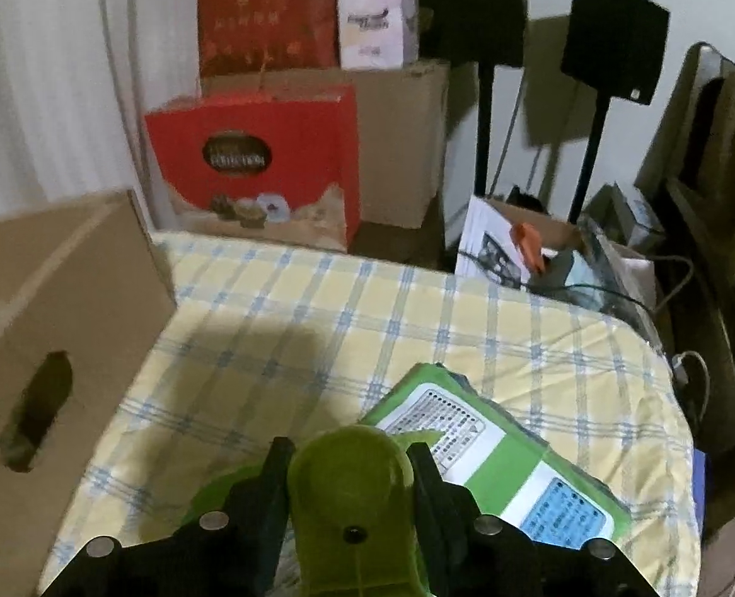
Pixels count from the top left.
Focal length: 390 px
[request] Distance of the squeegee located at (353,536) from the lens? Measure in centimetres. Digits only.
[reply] 9.4
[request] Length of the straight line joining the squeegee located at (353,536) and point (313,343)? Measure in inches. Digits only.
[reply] 5.4
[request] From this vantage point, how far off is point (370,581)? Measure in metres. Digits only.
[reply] 0.090
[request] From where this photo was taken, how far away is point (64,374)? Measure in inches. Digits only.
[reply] 5.6
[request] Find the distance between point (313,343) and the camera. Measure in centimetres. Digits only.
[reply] 22.1
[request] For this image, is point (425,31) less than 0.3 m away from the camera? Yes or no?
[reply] no
